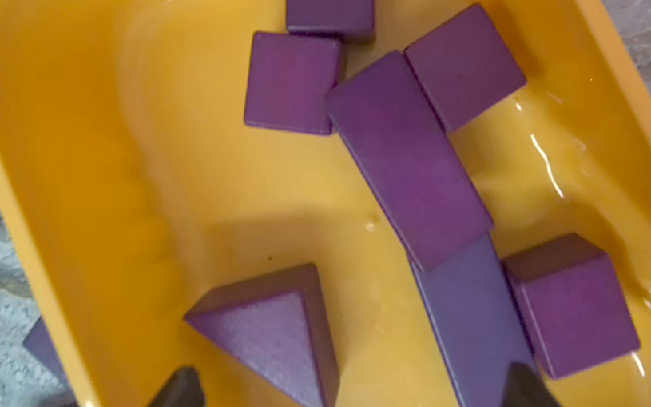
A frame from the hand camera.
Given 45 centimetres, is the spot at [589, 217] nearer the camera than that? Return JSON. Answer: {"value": true}
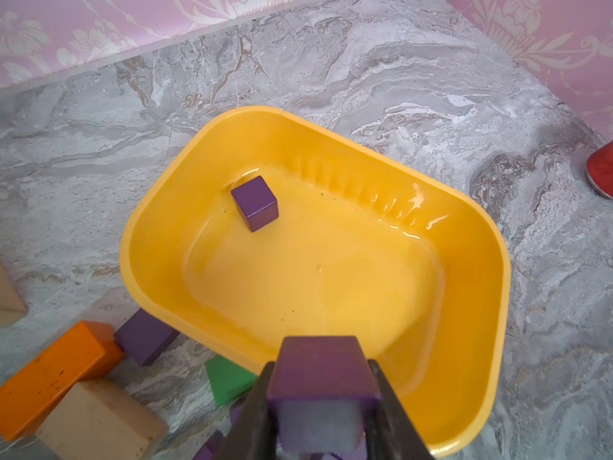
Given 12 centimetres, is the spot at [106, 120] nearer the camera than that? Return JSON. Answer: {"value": false}
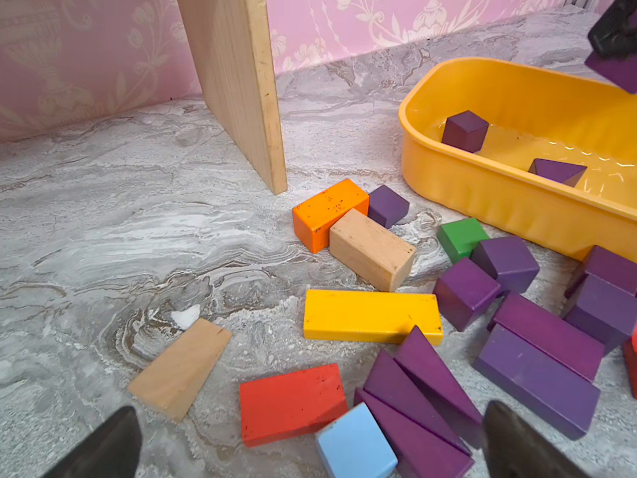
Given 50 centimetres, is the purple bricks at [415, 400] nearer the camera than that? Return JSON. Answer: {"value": true}
